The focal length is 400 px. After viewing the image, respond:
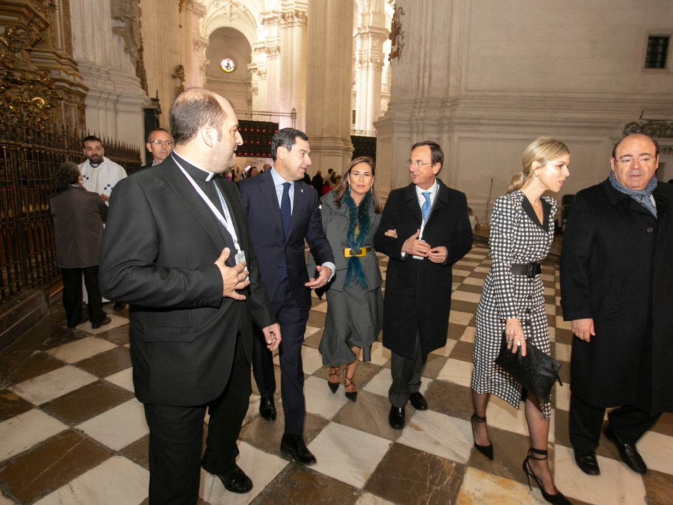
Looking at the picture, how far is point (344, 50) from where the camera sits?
18.5 metres

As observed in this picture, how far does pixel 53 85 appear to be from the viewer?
7445 mm

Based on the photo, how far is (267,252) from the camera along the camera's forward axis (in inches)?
94.3

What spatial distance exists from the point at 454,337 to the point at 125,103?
29.1ft

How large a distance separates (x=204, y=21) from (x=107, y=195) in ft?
132

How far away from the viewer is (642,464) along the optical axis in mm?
2320

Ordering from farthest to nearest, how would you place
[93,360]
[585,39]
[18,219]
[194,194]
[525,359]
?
1. [585,39]
2. [18,219]
3. [93,360]
4. [525,359]
5. [194,194]

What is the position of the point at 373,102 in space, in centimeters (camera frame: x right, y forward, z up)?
(289, 2971, 1132)

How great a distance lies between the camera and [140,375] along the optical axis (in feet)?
4.88

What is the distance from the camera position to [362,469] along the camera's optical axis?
2341mm

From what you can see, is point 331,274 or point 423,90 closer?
point 331,274

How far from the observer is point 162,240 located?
4.69ft

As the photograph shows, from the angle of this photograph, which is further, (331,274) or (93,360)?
(93,360)

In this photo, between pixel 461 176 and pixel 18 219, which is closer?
pixel 18 219

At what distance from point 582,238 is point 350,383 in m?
1.95

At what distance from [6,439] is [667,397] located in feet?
12.9

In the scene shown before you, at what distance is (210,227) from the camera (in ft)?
4.90

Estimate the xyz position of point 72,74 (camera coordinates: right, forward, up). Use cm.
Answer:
(-504, 790, 344)

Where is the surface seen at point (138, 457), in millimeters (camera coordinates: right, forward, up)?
(-1163, 2431, -1208)

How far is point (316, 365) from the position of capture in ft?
12.3

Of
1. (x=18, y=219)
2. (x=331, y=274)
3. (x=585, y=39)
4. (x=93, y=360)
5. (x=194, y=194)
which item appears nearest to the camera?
(x=194, y=194)

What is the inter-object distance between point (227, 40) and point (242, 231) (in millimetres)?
48694

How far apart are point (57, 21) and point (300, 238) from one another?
8850mm
